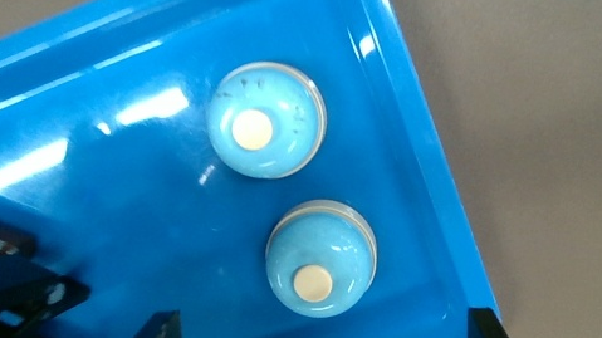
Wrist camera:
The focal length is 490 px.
- the blue tray near (81, 146) side-to-side offset: 6 inches to the left
